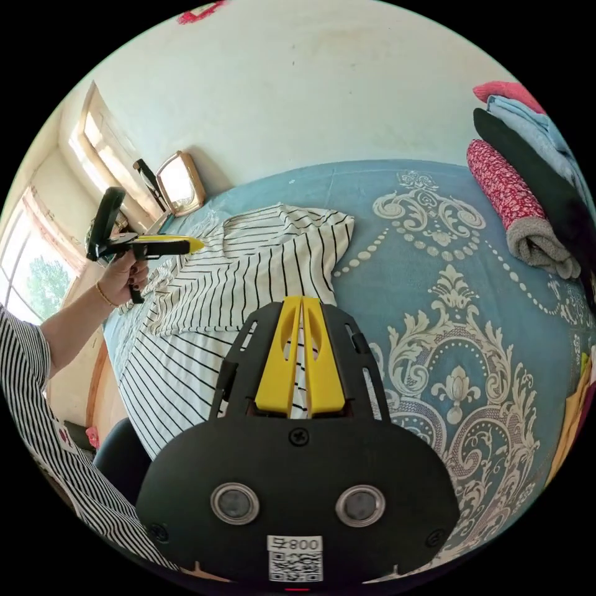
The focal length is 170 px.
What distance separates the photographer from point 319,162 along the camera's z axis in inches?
21.34

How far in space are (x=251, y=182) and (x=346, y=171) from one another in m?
0.479

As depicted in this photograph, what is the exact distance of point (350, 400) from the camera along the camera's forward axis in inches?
2.37

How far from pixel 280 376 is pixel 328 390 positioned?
0.020 metres

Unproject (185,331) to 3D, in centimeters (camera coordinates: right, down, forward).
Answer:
(-23.4, 6.0, 31.7)

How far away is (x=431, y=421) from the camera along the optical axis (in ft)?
0.404

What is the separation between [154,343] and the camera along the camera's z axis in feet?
1.141

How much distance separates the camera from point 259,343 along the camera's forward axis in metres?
0.082

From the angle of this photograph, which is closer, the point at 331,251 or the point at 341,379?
the point at 341,379

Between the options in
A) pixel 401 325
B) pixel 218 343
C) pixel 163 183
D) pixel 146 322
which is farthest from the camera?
pixel 163 183

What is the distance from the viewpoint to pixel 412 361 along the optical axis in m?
0.163

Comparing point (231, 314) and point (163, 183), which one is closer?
point (231, 314)

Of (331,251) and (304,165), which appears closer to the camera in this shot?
(331,251)

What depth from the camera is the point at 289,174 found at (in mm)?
572

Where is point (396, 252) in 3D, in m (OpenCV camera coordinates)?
(0.158, -0.079, 0.245)

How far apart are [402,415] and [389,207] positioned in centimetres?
36.6

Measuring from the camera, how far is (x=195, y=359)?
268mm

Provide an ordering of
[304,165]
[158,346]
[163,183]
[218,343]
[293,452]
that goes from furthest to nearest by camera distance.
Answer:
1. [163,183]
2. [304,165]
3. [158,346]
4. [218,343]
5. [293,452]

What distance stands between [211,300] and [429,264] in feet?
1.269

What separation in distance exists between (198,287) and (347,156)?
653 mm

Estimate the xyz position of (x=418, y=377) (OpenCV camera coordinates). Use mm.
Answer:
(132, 80, 152)

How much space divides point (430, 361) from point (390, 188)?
0.400m

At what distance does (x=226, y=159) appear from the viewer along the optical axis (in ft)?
2.077
